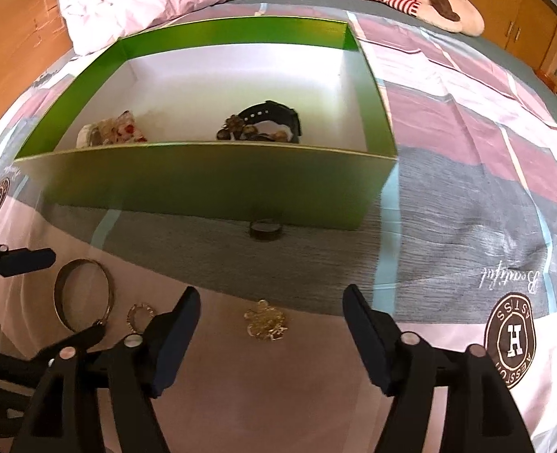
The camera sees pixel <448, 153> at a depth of 8 inches.
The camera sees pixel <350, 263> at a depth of 6 inches.
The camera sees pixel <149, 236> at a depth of 6 inches.
